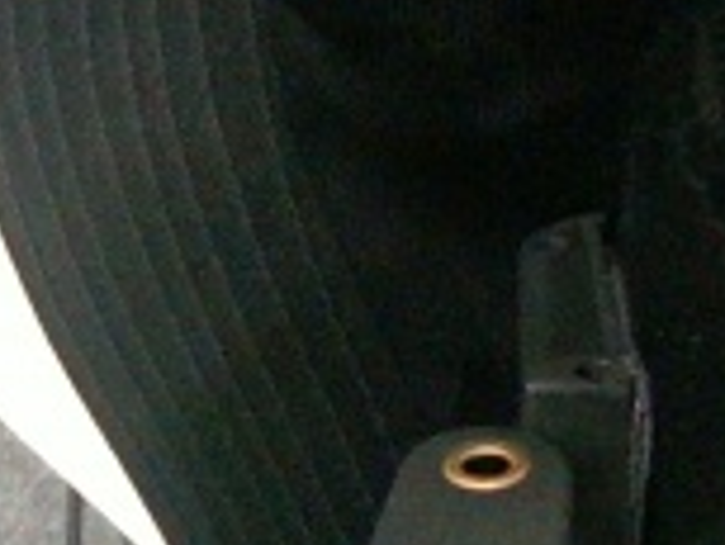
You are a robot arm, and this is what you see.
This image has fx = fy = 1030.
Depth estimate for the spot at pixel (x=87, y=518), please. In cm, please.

107.2 centimetres

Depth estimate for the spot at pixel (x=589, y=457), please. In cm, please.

8.2 centimetres

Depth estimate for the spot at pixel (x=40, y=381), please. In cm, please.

42.5 centimetres

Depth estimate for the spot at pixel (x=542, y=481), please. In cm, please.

7.4 centimetres

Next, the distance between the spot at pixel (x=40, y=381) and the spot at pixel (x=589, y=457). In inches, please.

14.6 inches

